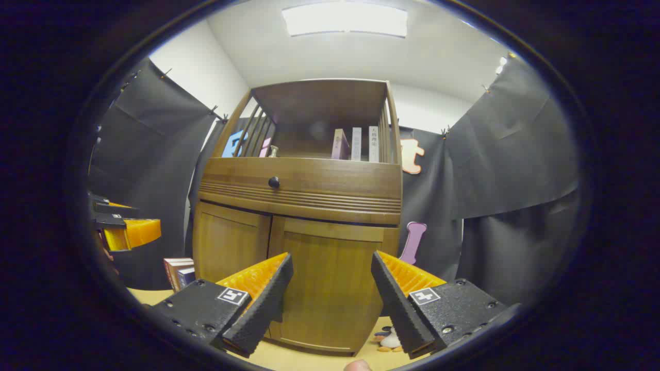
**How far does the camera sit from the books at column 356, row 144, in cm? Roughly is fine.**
It's roughly 65 cm from the lens.

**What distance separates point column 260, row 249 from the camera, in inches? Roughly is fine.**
About 13 in from the camera.

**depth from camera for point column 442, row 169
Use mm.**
That's 910 mm.

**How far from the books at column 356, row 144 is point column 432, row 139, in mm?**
Around 762 mm, point to point.

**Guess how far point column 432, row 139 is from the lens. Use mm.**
Somewhere near 1005 mm.

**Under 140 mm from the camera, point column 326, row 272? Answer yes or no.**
no

